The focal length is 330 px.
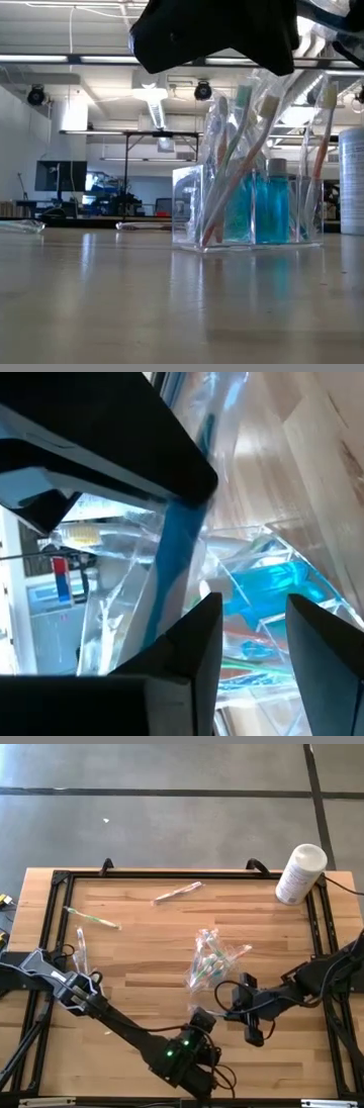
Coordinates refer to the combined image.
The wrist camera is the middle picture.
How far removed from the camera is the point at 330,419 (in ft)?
0.75

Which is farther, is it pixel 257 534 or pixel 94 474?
pixel 257 534

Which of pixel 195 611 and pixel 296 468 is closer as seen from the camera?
pixel 195 611

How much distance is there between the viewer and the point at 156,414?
9.1 centimetres

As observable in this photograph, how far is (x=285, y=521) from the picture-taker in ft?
0.98

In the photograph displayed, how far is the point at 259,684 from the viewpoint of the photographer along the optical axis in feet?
0.72

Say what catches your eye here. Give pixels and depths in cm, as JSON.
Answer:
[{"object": "wrapped brush", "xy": [178, 564], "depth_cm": 9.7}]

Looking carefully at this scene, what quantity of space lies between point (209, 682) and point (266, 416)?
0.29 meters

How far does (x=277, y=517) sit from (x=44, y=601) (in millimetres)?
4348

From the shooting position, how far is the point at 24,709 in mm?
38

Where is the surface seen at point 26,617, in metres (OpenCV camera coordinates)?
(-1.888, 0.775, 4.243)

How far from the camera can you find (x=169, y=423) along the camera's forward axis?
0.302 ft

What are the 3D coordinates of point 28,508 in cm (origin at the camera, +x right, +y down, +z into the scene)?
(-7.1, -2.1, 16.3)

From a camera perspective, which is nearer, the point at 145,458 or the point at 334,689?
the point at 334,689

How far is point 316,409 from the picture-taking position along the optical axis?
0.795 feet

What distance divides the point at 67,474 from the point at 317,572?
0.22m

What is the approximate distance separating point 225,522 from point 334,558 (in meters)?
0.19

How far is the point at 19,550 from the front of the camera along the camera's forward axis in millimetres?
4236
